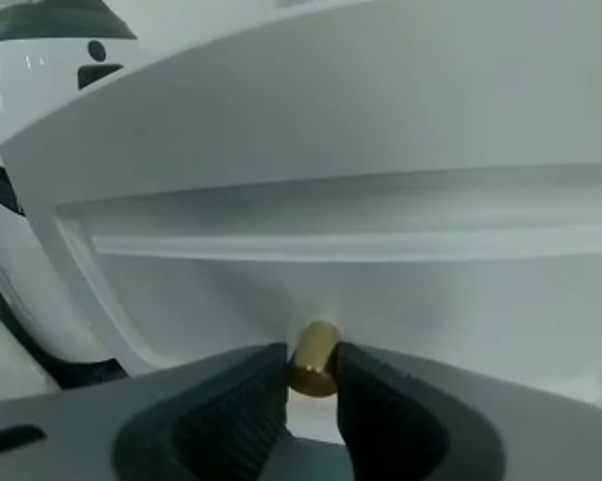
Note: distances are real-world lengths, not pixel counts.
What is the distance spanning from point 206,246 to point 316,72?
0.267 ft

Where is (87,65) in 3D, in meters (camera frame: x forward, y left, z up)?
(0.487, 0.488, 0.380)

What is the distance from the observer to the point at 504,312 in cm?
10.2

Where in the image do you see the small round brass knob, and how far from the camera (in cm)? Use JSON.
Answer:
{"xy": [314, 355], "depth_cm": 11.1}

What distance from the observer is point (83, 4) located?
44.7 cm

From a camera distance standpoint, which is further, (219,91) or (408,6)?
(219,91)

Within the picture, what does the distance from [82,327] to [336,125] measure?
0.70 meters

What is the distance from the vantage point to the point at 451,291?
0.339 feet

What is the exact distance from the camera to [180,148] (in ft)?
0.32

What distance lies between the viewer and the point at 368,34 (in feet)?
0.21

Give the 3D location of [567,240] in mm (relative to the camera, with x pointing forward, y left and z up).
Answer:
(85, -101, -3)

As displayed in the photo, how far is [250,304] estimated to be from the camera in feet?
0.41

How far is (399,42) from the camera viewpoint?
0.208ft

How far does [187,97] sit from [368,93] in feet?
0.20

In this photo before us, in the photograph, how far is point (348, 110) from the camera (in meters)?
0.08

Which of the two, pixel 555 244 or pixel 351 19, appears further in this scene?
pixel 555 244

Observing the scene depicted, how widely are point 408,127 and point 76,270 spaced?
0.613ft

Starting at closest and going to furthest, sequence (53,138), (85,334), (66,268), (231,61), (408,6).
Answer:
(408,6), (231,61), (53,138), (66,268), (85,334)
